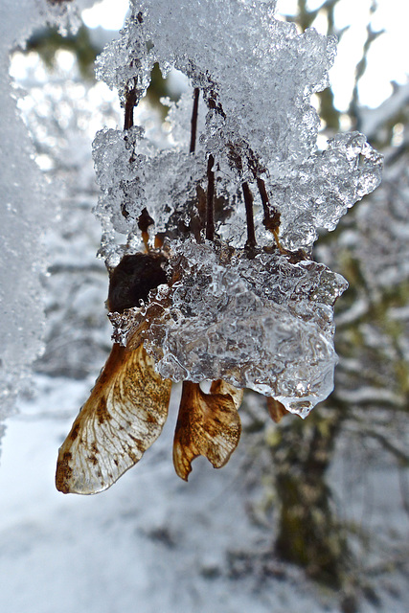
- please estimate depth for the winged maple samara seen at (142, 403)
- 0.082 meters
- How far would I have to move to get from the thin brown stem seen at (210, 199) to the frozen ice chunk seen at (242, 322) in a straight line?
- 0.020 meters
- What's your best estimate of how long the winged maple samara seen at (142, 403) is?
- 0.037 meters
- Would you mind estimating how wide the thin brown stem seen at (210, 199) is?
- 0.001 meters
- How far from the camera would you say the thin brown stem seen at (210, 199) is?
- 0.076 meters
